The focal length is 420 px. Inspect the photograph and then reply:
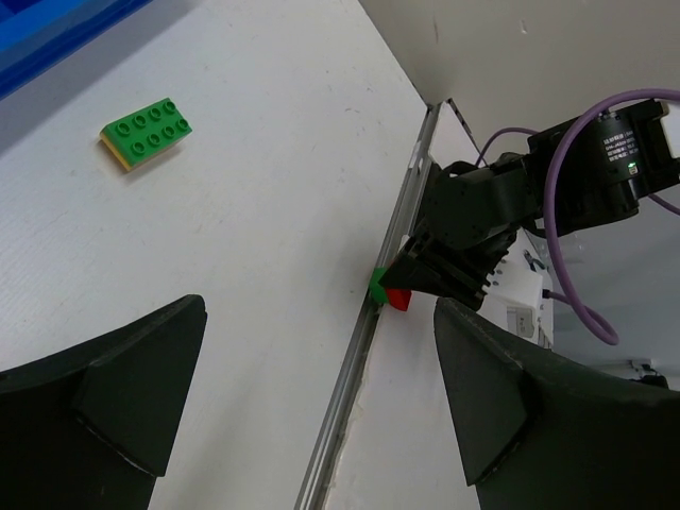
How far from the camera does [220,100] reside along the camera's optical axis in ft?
1.35

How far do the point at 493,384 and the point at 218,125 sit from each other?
0.38 m

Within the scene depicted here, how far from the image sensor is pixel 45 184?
28.1cm

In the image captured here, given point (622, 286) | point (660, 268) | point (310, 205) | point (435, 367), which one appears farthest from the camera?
point (622, 286)

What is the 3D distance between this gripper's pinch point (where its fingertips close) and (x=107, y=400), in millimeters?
76

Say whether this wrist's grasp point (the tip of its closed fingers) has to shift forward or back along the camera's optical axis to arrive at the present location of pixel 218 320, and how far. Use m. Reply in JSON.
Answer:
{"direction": "forward", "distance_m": 0.204}

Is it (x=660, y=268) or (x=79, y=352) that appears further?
(x=660, y=268)

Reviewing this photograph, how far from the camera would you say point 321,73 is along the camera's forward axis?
555 mm

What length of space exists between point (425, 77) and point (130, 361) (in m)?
0.88

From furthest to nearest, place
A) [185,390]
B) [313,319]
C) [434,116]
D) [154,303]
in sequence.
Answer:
[434,116]
[313,319]
[154,303]
[185,390]

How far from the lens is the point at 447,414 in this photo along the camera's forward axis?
0.58 meters

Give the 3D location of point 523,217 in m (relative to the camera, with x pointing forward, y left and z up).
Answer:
(0.317, -0.146, 0.032)

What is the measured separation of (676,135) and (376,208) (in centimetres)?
33.6

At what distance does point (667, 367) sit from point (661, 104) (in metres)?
2.46

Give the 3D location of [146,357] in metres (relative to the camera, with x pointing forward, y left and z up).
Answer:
(0.106, 0.047, -0.025)

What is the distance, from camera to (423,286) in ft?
1.39

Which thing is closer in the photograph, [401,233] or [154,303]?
[154,303]

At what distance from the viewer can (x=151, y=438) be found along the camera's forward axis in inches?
4.27

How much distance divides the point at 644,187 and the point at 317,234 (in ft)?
0.98

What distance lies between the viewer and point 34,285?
0.860 ft

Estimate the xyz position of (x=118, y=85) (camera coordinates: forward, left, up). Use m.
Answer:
(0.337, 0.174, 0.142)

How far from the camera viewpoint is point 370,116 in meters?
0.62

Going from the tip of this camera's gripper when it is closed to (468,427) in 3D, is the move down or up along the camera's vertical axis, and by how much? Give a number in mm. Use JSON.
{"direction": "down", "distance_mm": 29}

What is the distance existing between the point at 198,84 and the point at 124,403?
37.1 centimetres

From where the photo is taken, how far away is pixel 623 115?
0.29 meters

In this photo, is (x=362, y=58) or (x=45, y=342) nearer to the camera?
(x=45, y=342)

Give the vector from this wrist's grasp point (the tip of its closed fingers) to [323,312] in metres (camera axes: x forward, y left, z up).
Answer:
(0.300, 0.004, -0.041)
